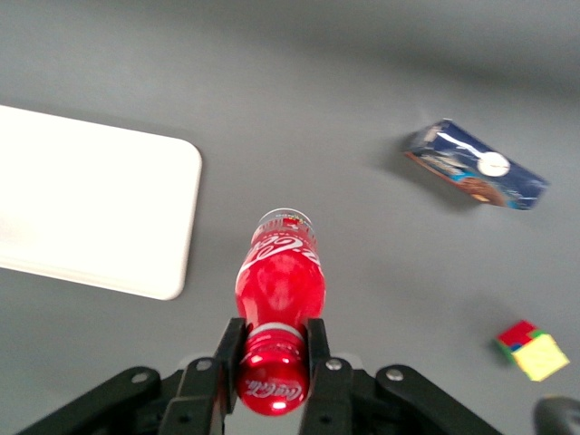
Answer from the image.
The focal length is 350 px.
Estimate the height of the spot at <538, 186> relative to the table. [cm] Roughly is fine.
approx. 13 centimetres
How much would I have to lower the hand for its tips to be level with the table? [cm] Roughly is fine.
approx. 42 centimetres
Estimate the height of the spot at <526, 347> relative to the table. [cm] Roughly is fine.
approx. 5 centimetres
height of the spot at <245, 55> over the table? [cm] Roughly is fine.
approx. 0 centimetres
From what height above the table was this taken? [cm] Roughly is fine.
approx. 57 centimetres
